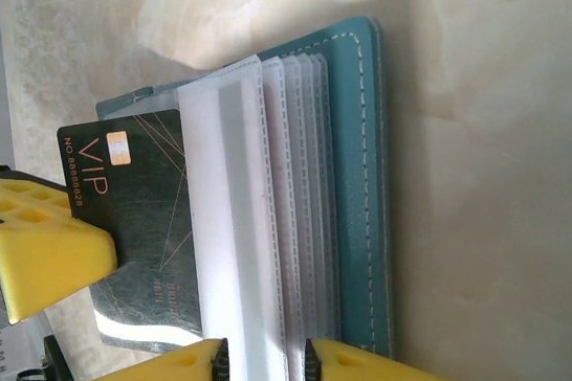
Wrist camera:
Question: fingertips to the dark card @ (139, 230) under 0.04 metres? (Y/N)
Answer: N

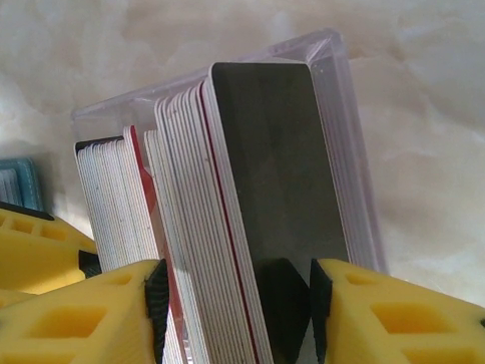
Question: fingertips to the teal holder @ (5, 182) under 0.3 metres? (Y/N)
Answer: Y

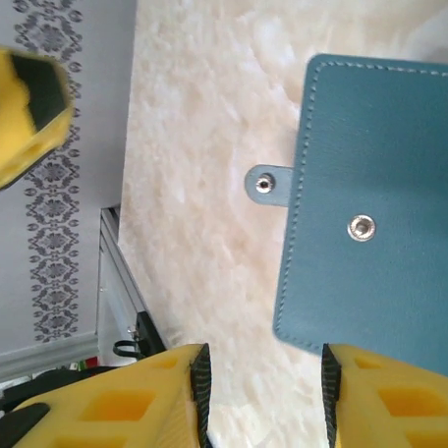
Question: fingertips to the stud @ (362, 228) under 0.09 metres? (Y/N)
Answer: Y

